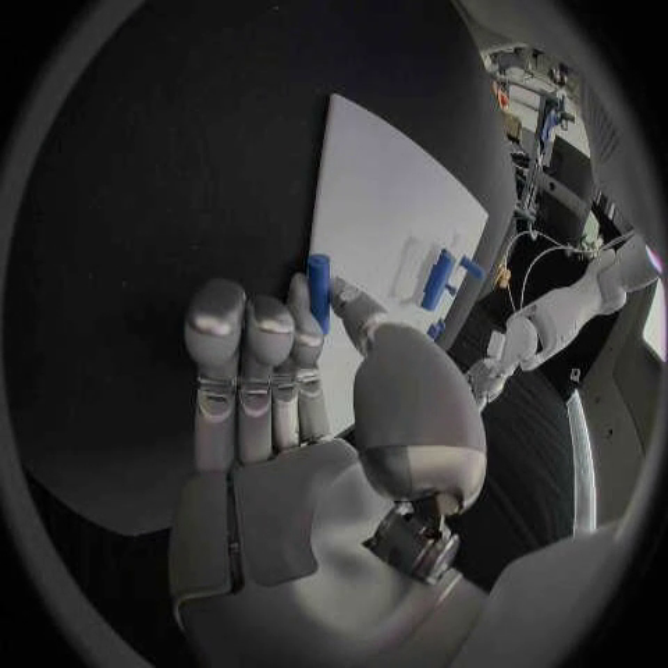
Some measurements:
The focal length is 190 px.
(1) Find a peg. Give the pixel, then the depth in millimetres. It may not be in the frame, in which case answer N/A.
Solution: (317, 288), 119 mm
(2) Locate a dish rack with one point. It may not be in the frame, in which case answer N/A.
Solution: N/A
